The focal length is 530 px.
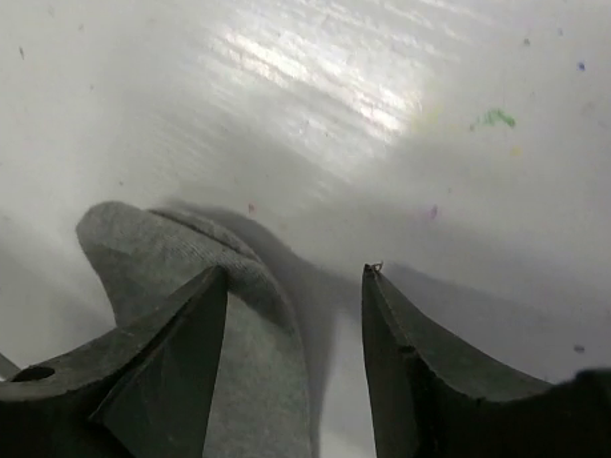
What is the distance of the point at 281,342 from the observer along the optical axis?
172 millimetres

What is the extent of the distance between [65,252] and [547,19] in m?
0.195

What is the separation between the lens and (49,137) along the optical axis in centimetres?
19.9

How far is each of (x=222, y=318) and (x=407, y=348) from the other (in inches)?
2.89

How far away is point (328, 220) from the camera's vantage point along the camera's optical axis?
156 millimetres

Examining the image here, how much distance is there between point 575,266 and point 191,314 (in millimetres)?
93

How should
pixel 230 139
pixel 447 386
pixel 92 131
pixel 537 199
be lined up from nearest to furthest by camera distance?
pixel 447 386, pixel 537 199, pixel 230 139, pixel 92 131

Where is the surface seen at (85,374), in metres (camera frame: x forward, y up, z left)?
(0.077, -0.021, 0.032)

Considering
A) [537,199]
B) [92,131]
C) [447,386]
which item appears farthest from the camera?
[92,131]

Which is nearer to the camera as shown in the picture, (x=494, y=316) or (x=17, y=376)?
(x=17, y=376)

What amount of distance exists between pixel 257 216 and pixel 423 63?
70mm

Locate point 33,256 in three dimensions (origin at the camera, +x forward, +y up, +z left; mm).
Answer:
(231, -12, 120)

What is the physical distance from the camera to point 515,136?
124 mm

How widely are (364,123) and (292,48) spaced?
0.029 m

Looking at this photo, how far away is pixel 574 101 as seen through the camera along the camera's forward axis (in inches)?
4.55

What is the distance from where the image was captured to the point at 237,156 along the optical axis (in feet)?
0.533

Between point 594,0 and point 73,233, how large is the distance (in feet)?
0.635

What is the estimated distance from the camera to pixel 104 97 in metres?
0.179

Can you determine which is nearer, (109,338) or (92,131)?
(109,338)

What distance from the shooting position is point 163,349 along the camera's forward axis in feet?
0.300

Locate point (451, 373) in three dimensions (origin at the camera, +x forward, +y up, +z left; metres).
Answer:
(0.078, -0.021, -0.022)

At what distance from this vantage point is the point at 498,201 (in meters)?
0.131
